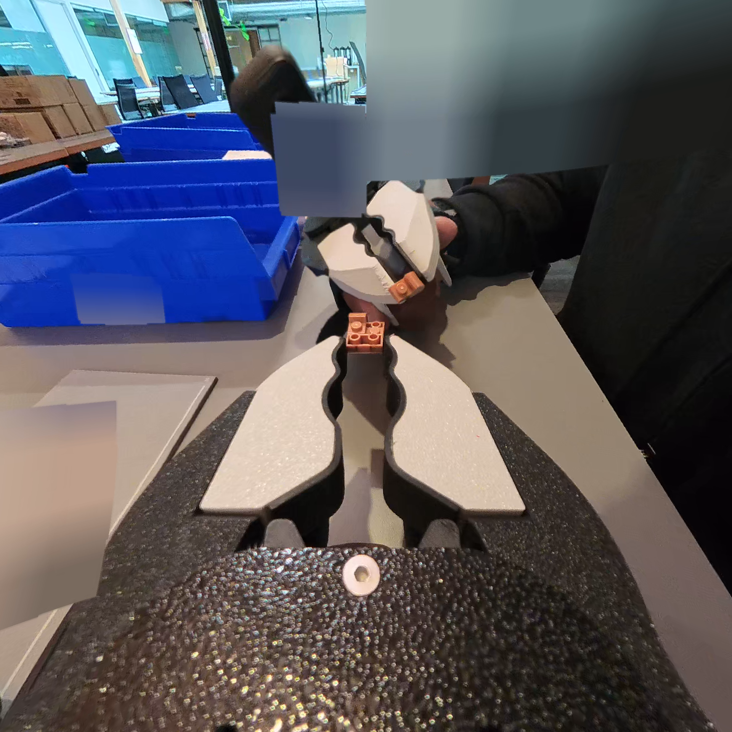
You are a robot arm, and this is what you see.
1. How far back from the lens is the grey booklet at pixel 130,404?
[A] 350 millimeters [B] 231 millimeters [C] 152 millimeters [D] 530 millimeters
[B]
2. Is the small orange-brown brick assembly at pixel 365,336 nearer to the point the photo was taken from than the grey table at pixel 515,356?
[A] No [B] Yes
[B]
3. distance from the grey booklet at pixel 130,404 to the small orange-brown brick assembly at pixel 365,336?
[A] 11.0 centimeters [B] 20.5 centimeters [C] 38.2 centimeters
[B]
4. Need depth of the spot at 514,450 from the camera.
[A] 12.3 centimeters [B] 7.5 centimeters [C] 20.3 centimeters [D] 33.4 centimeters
[B]
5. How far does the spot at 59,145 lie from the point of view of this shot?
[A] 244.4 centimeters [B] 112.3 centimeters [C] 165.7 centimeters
[C]
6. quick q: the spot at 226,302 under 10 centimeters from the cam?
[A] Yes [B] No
[B]
